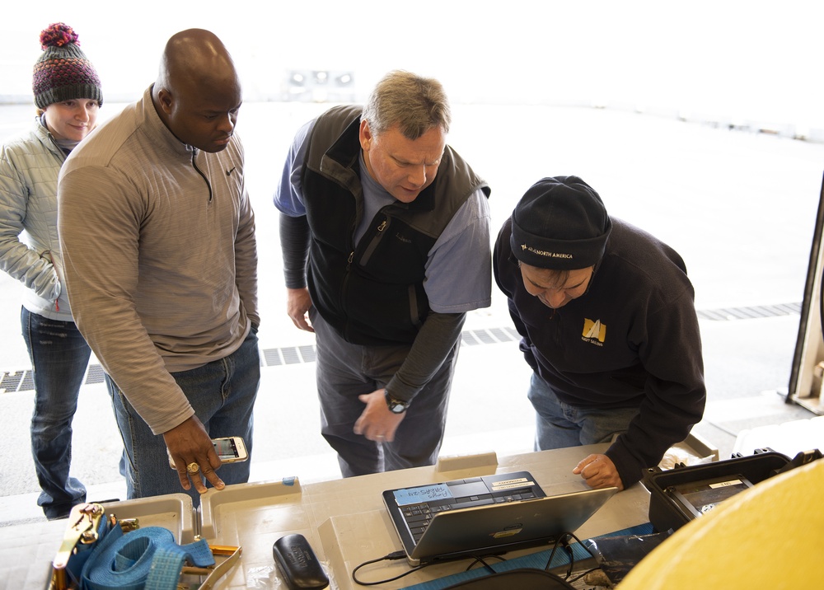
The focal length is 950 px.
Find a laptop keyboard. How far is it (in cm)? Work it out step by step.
Pixel: (438, 506)
Edge pixels: (405, 519), (531, 489)
Size in the image = √((531 − 405)² + (519 − 489)²) = 130 px
Real size ≈ 25.2 cm
Distance from the camera = focal length × real size / size in the image = 950 × 25.2 / 130 = 184.2 cm
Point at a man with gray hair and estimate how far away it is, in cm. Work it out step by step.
Pixel: (383, 269)
Edge pixels: (383, 77), (383, 470)
Size in the image = 470 − 77 = 393 px
Real size ≈ 95.0 cm
Distance from the camera = focal length × real size / size in the image = 950 × 95.0 / 393 = 229.6 cm
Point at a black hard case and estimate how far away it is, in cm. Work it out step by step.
Pixel: (704, 472)
Edge pixels: (649, 503), (819, 454)
Size in the image = √((819 − 649)² + (503 − 454)²) = 177 px
Real size ≈ 34.6 cm
Distance from the camera = focal length × real size / size in the image = 950 × 34.6 / 177 = 185.7 cm
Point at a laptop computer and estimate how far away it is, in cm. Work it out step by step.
Pixel: (485, 516)
Edge pixels: (393, 522), (617, 489)
Size in the image = √((617 − 393)² + (522 − 489)²) = 226 px
Real size ≈ 41.8 cm
Distance from the camera = focal length × real size / size in the image = 950 × 41.8 / 226 = 175.7 cm
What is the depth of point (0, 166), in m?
2.501
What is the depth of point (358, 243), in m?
2.275
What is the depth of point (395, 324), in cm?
237.1
